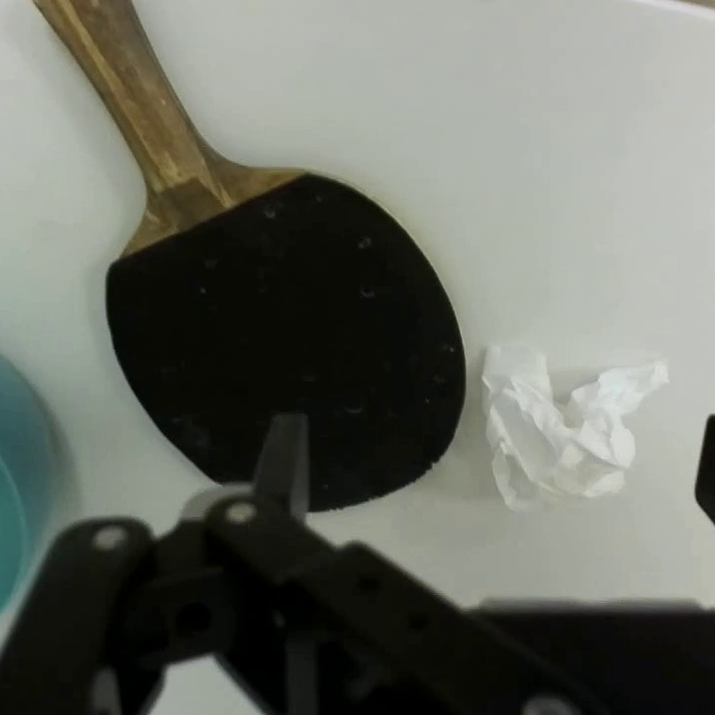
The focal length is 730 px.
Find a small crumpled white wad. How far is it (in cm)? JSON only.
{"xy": [558, 432], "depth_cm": 27.7}
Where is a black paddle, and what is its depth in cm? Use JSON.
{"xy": [290, 339], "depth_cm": 30.9}
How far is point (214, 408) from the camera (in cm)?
32.9
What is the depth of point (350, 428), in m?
0.325
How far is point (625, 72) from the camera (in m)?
0.260
